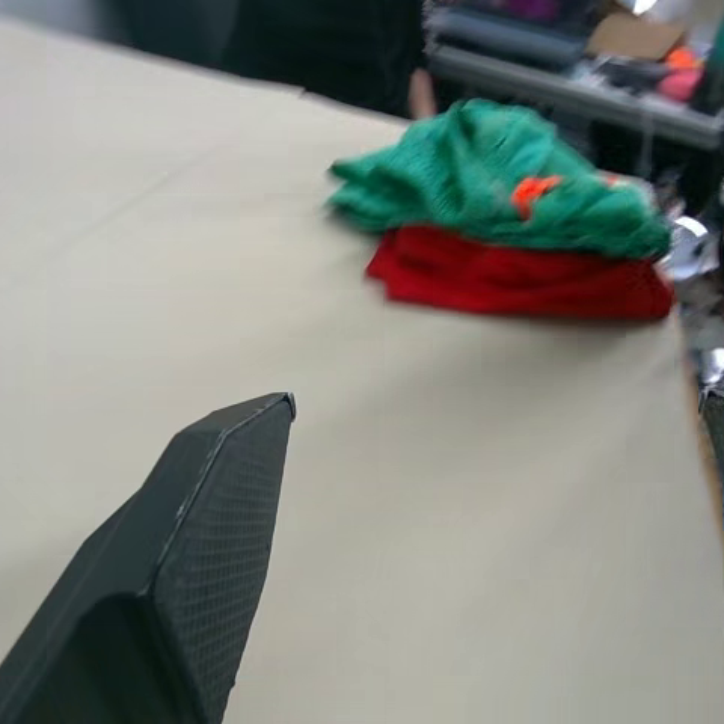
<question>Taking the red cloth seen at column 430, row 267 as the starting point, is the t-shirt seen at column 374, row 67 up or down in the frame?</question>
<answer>Up.</answer>
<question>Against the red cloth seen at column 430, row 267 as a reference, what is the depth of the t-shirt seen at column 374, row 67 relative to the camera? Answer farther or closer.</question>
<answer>Farther.</answer>
